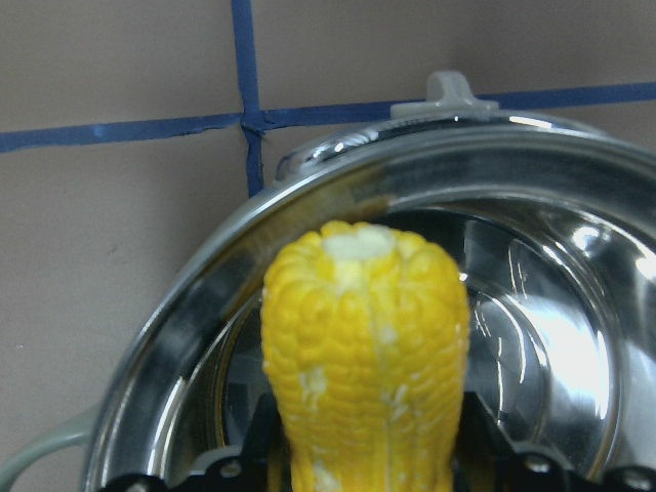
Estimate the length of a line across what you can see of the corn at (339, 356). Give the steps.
Physical span ~ 5.5 cm
Edges: (263, 356), (465, 356)
Span in pixels = 465 - 263 = 202 px
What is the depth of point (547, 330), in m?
0.230
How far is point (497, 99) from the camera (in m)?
0.258
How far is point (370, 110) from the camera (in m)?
0.253
